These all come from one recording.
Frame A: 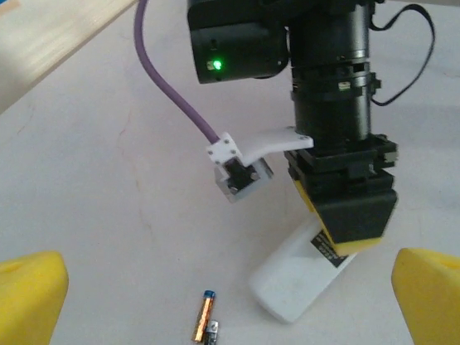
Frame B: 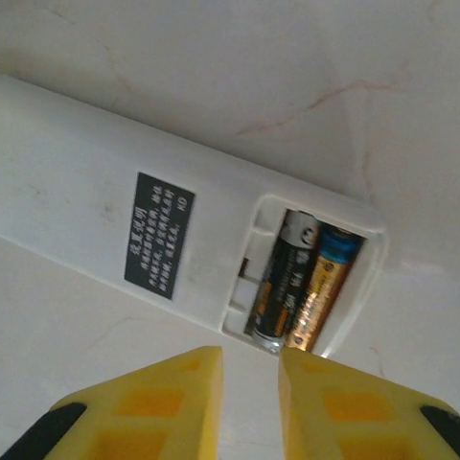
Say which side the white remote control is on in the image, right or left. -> left
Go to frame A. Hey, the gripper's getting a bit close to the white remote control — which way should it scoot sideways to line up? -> right
